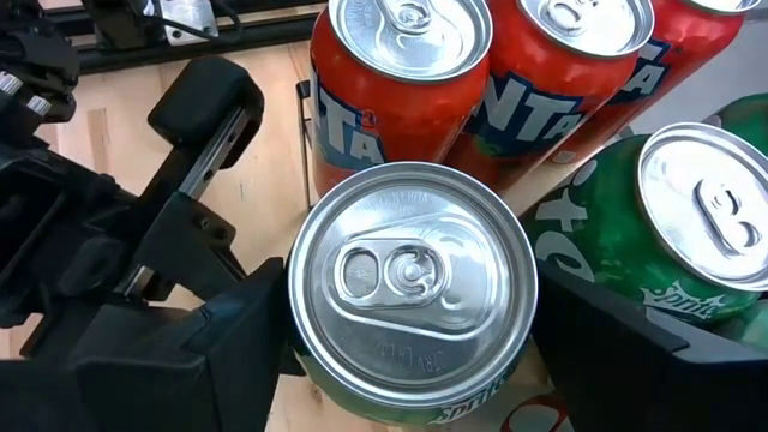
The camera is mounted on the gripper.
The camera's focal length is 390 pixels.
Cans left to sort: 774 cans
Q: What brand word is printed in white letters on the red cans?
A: Fanta
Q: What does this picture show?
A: A black gripper is around a green soda can, with more red and green soda cans standing nearby on a light wooden surface.
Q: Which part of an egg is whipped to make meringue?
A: The egg white
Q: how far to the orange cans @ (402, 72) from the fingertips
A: 62mm.
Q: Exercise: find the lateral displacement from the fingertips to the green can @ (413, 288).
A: 3mm left.
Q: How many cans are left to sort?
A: There are 774 cans left to sort.
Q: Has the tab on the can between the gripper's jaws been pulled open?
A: No, that can is still sealed.
